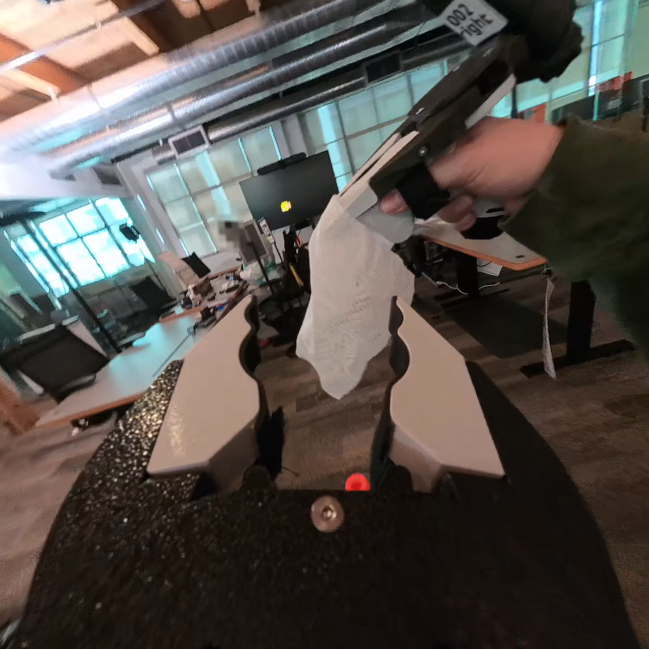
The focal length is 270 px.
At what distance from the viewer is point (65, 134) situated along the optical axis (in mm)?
3416

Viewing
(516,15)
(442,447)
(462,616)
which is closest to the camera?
(462,616)

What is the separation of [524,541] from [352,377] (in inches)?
7.12

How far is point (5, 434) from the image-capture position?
300.8 centimetres

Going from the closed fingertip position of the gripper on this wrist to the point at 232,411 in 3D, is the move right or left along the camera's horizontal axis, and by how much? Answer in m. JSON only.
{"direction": "left", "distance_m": 0.025}

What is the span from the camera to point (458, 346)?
75.11 inches

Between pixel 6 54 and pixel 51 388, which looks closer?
pixel 51 388

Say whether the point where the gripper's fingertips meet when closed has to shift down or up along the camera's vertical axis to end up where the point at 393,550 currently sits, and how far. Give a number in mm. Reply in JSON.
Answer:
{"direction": "down", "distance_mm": 53}

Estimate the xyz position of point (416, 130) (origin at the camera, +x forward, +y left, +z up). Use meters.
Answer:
(0.174, -0.059, 0.123)

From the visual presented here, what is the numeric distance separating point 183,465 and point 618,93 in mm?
5861

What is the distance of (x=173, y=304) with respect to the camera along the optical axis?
285.9 centimetres

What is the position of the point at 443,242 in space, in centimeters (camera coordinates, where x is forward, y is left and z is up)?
(184.2, -80.6, 55.2)

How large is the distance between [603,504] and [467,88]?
1.386m

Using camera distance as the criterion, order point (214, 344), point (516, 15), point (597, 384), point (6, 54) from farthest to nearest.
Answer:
point (6, 54) > point (597, 384) > point (516, 15) > point (214, 344)

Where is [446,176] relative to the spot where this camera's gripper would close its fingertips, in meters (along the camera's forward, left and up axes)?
(0.023, -0.078, 0.080)

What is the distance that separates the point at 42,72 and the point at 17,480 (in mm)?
4093

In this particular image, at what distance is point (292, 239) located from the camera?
2.662 meters

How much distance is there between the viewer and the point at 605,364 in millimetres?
1414

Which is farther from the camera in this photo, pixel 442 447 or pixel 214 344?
pixel 214 344

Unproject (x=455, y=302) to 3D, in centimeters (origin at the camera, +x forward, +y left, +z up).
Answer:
(244.9, -117.5, 19.6)

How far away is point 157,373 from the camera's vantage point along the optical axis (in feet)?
4.851

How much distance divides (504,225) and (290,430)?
1734 millimetres

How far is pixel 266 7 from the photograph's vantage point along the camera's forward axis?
3.293 m

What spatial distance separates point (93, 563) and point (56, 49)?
16.985 feet

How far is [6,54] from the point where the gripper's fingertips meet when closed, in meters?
4.703

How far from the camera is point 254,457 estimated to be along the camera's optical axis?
72 mm
